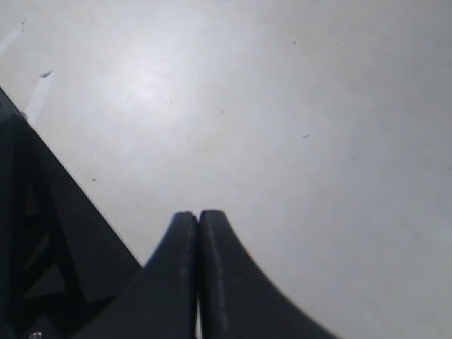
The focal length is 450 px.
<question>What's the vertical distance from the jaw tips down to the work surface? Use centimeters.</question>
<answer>I'd estimate 22.1 cm.</answer>
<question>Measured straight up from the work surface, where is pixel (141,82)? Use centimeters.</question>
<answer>It's 0.0 cm up.</answer>
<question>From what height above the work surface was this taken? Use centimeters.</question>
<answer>The camera is at 33.2 cm.</answer>
